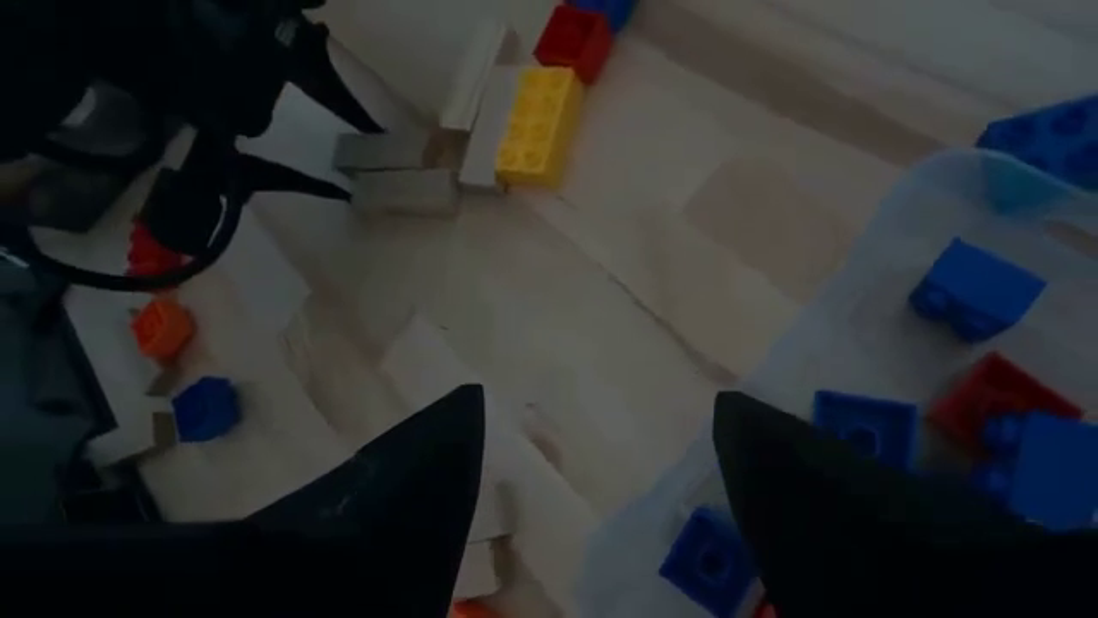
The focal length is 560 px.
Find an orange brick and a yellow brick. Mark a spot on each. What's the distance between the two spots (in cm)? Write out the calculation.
Orange brick: at (162, 327), depth ≈ 39.9 cm
Yellow brick: at (532, 155), depth ≈ 30.4 cm
Gap in the image plane ≈ 28.8 cm
Depth gap = 39.9 − 30.4 = 9.5 cm
Distance = √(gap in the image plane² + depth gap²) = √(28.8² + 9.5²) = 30.3 cm
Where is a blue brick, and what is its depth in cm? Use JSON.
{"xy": [978, 292], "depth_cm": 19.8}
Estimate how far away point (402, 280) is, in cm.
34.7
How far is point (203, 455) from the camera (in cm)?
38.5
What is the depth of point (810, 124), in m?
0.269
